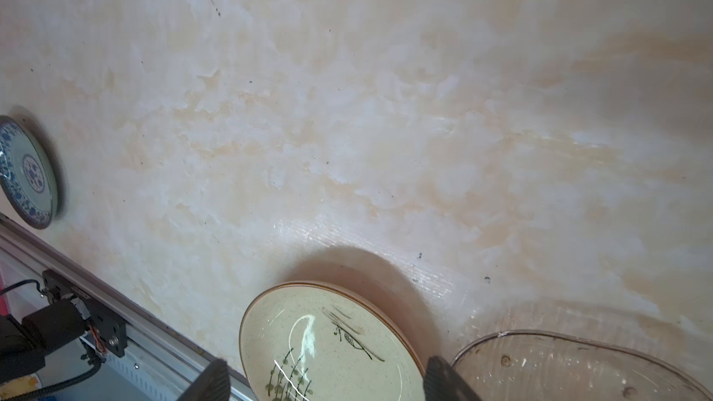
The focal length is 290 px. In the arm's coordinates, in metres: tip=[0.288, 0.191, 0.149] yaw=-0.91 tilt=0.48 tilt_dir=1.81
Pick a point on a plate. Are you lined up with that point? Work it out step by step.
Plate: at (334, 370)
Spot straight below the gripper: (402, 233)
Offset right in the image ≈ -0.054 m
Offset up in the image ≈ -0.139 m
Image right, in the arm's axes = (cos(yaw), sin(yaw)) = (cos(-0.91), sin(-0.91)) = (0.614, -0.790)
Image up, in the arm's axes = (-sin(yaw), cos(yaw)) = (0.790, 0.614)
Move = offset right × image right + offset up × image up = -0.054 × (0.614, -0.790) + (-0.139) × (0.790, 0.614) = (-0.143, -0.043) m
New position = tip + move = (0.288, 0.191) + (-0.143, -0.043) = (0.145, 0.148) m
Length of the move = √((-0.143)² + (-0.043)²) = 0.149 m
Lined up (within 0.02 m)? 0.149 ≥ 0.02, so no
